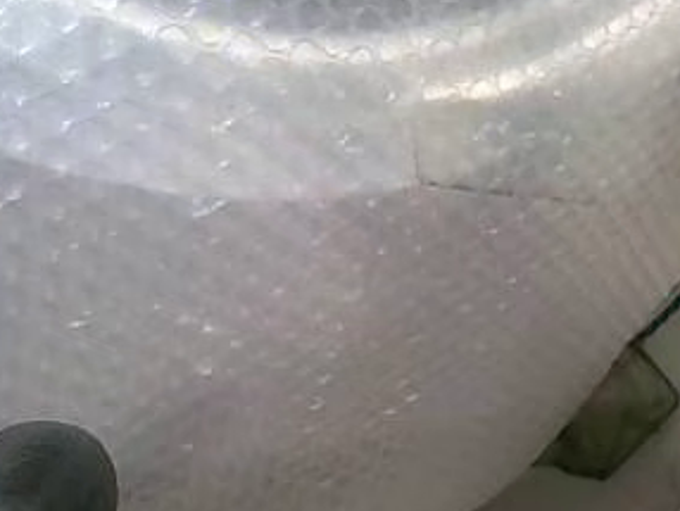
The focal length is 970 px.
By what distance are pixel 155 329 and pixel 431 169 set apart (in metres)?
0.09

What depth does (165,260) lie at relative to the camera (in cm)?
22.6

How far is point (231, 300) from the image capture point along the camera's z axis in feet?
0.80

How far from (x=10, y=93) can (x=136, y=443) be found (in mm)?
106

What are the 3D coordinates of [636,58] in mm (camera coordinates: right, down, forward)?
(94, -62, 313)

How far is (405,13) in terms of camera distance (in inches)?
10.59

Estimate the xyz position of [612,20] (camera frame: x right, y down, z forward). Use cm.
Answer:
(8.4, -7.2, 30.5)

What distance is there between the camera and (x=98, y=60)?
0.20m

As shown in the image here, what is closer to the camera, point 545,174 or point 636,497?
point 545,174

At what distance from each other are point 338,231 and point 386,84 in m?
0.04

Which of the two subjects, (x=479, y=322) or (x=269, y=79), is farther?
(x=479, y=322)

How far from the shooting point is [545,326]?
0.36m

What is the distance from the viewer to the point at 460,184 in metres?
0.29

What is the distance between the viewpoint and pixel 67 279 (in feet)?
0.70

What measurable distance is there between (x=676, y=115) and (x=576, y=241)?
0.05m

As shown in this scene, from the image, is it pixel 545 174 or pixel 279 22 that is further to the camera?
pixel 545 174

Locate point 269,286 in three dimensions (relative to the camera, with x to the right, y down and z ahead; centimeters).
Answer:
(-1.8, 0.9, 24.9)

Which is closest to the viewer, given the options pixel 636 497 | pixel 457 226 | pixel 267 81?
pixel 267 81

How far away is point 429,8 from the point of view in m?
0.28

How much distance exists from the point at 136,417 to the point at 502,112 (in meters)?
0.14

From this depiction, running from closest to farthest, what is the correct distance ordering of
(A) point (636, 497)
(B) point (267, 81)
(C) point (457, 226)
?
(B) point (267, 81)
(C) point (457, 226)
(A) point (636, 497)

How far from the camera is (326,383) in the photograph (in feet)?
0.95

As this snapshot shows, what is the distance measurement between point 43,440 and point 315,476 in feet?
0.79
